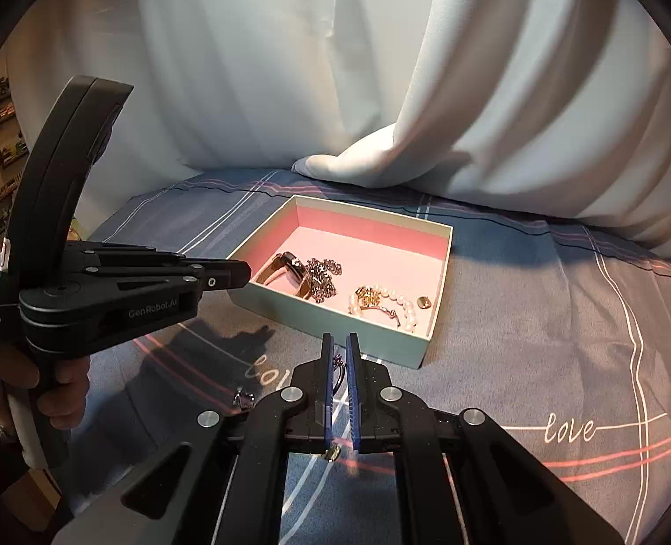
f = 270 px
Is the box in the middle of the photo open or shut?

It is open, with no lid on top.

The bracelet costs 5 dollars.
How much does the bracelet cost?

The bracelet costs 5 dollars.

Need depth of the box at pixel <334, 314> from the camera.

around 0.203 m

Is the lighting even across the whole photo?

No, the middle is fairly bright while the edges and corners are darker.

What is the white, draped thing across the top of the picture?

A curtain or hanging cloth

